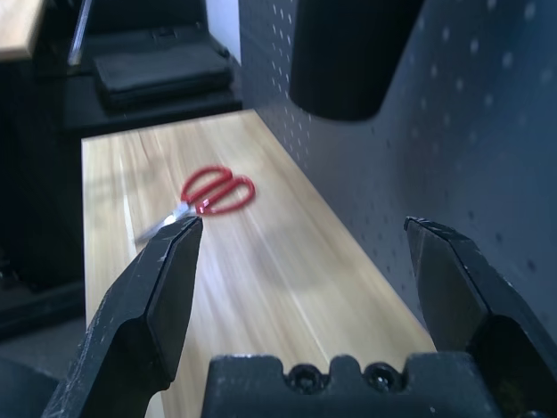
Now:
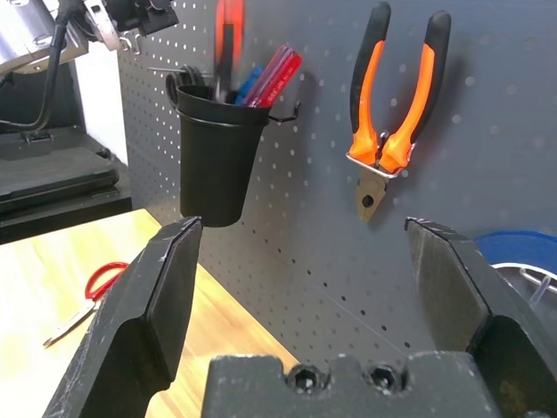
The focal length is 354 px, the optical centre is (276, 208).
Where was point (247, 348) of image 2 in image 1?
[354, 291]
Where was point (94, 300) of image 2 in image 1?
[189, 204]
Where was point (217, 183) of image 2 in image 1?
[348, 42]
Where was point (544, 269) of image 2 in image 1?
out of view
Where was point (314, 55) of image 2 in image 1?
out of view
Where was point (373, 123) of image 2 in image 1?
out of view
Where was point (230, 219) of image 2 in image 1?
[359, 110]
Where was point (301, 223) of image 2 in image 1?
[473, 129]
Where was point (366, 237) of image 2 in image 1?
out of view
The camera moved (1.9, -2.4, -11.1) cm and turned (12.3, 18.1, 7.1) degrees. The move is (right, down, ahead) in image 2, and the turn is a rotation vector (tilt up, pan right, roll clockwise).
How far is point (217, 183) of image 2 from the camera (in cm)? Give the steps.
Match in image 1: (348, 42)
Lens distortion: small
Without the rotation = (348, 42) rotated by (-12.3, -18.1, -7.1) degrees = (219, 128)
Disparity in y = 128 - 183 = -55 px
Pixels from centre = 128 - 208 = -80 px
Depth = (focal length * move down - pixels from centre * move ahead) / disparity = (354 * (-2.4) - (-80) * (-11.1)) / (-55) = (-849.6 - 888) / (-55) = -1737.6 / (-55) = 31.6 cm
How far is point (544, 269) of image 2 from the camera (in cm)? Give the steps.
Match in image 1: out of view, so can't triangulate
Estimated depth ~ 21.1 cm
